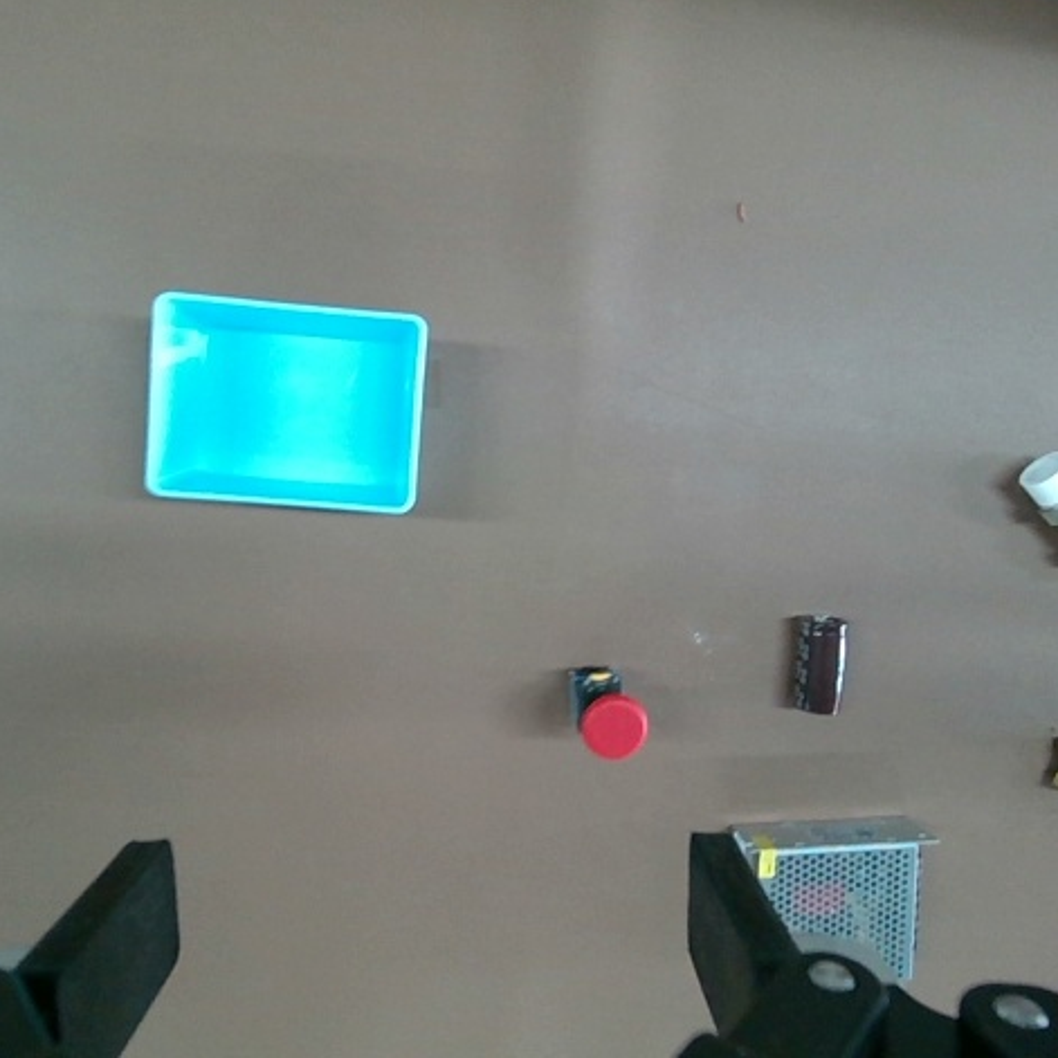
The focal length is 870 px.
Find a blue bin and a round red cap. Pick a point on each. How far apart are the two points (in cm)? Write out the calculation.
Blue bin: pixel (288, 405), depth ≈ 53.8 cm
Round red cap: pixel (612, 722), depth ≈ 50.4 cm
Offset in the image plane ≈ 27.1 cm
Depth offset = 53.8 - 50.4 = 3.4 cm
Total distance = √(offset in the image plane² + depth offset²) = √(27.1² + 3.4²) = 27.3 cm
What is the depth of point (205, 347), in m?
0.526
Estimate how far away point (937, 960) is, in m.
0.621
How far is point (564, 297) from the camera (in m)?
0.548
